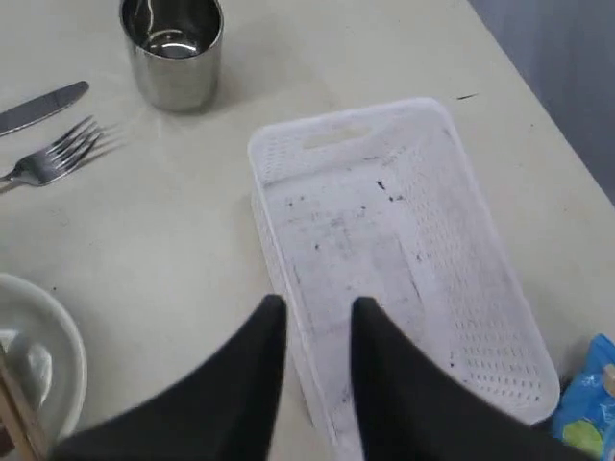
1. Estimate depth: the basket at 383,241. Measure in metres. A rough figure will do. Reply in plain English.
The z-distance from the camera to the basket at 383,241 is 0.39 m.
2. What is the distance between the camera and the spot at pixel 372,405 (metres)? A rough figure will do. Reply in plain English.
The range from the camera to the spot at pixel 372,405 is 0.07 m.
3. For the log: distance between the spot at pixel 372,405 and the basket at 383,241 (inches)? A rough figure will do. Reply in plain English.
As the crow flies, the spot at pixel 372,405 to the basket at 383,241 is 13 in.
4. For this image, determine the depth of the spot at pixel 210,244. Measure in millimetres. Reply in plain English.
The distance between the lens and the spot at pixel 210,244 is 361 mm.
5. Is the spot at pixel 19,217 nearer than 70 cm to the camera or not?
Yep.
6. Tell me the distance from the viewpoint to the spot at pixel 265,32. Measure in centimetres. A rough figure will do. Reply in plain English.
The z-distance from the camera to the spot at pixel 265,32 is 42 cm.
